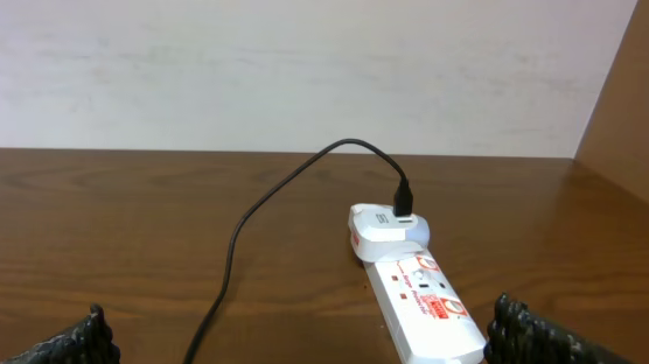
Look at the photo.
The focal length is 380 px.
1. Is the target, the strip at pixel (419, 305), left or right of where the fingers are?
right
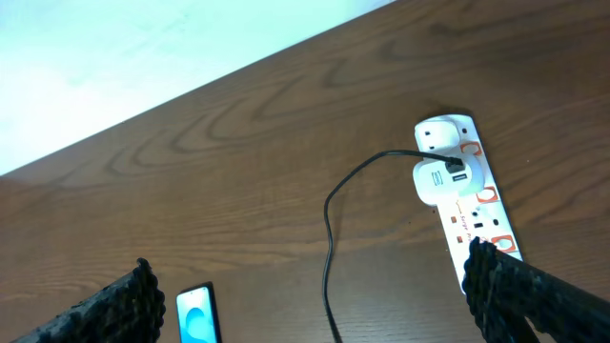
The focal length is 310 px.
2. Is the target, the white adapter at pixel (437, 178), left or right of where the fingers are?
right
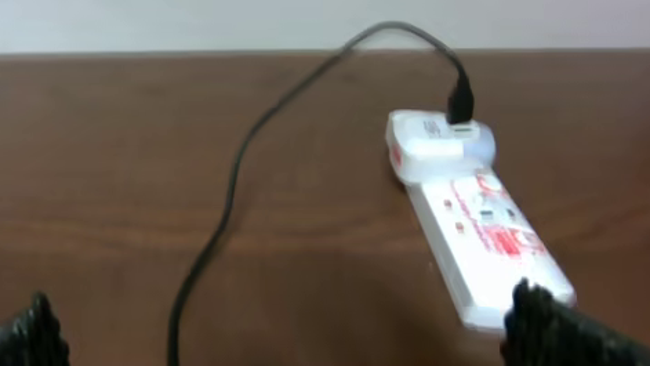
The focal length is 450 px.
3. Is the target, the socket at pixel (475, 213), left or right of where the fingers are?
right
